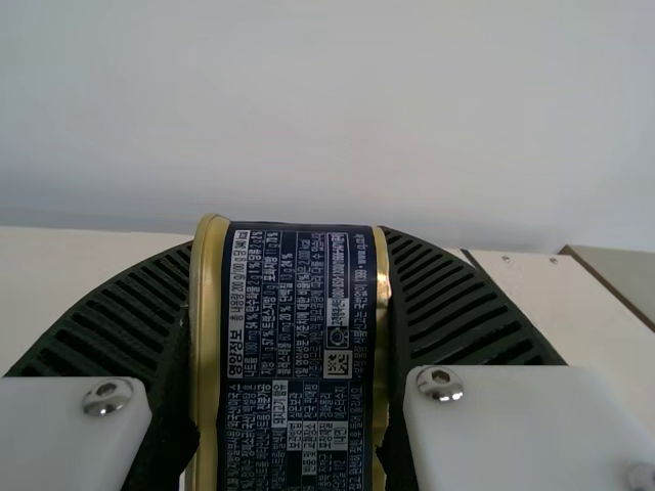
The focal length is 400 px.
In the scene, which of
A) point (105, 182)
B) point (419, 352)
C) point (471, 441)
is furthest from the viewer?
point (105, 182)

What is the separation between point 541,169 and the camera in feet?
1.92

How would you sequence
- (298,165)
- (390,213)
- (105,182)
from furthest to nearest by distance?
(390,213) → (298,165) → (105,182)

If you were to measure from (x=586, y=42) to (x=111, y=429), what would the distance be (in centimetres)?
57.2

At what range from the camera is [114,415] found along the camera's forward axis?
62 mm

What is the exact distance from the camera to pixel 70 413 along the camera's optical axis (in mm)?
62

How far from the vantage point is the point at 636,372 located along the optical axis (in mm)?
536

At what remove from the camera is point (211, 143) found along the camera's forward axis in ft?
1.48

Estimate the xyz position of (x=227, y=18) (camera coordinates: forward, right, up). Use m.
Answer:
(0.372, -0.094, 0.207)

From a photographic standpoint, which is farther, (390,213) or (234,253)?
(390,213)

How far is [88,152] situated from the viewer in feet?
1.34

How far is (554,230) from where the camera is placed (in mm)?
714

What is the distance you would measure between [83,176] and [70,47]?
0.13 metres

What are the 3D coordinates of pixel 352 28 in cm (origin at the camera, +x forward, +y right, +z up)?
(40.7, 2.6, 21.6)

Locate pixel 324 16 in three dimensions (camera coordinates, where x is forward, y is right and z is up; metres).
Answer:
(0.394, -0.003, 0.221)

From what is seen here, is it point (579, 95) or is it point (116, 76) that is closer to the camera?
point (116, 76)

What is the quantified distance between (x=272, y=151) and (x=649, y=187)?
0.66 meters

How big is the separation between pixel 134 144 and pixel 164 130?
0.04 metres

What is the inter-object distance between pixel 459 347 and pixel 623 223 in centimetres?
87.0

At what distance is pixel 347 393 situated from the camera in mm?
98

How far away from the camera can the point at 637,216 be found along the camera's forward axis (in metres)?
0.75

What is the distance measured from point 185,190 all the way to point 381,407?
0.43 m

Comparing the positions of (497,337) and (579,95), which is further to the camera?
(579,95)
